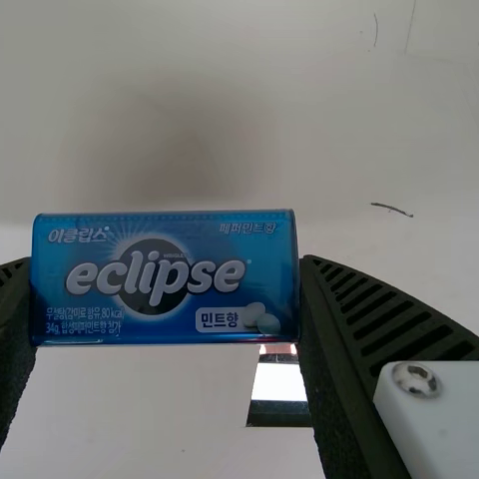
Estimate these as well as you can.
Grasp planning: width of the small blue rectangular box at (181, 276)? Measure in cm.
3.5cm
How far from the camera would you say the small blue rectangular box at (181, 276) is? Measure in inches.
4.1in
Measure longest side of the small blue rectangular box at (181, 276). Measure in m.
0.073m
